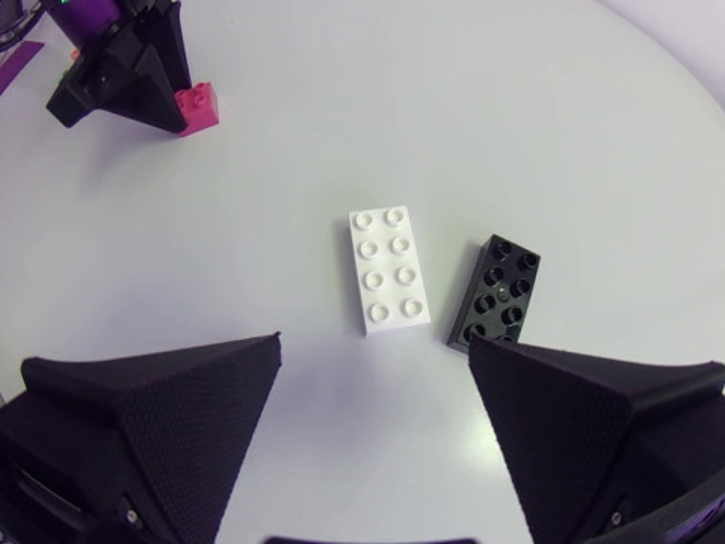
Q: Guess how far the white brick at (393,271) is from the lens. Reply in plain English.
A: About 16.8 cm.
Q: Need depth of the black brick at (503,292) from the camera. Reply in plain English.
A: It's about 16.5 cm away.
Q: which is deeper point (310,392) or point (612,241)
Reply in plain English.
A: Point (612,241) sits farther back.
